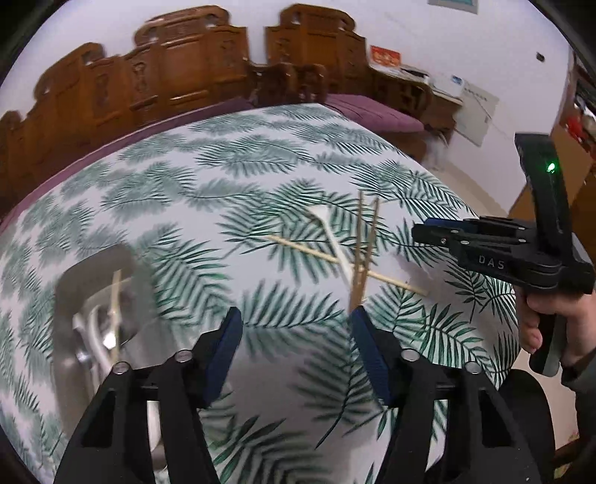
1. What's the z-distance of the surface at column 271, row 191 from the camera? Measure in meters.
0.321 m
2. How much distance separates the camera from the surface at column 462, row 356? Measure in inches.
7.0 in
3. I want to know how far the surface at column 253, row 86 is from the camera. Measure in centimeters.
93.0 cm
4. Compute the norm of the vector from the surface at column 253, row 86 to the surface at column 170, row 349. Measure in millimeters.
1210 mm
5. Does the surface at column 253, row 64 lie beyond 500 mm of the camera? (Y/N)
Y
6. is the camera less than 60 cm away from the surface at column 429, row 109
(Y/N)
N
